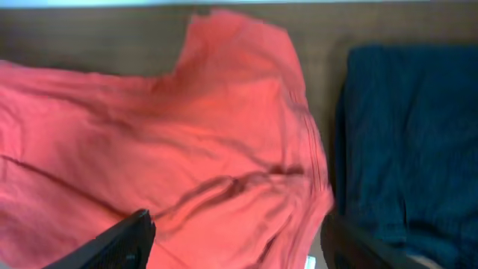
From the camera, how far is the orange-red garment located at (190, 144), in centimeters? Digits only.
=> 36.6
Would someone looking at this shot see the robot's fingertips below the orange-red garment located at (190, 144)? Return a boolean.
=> True
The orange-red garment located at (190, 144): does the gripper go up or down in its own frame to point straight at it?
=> down
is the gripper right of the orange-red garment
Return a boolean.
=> True
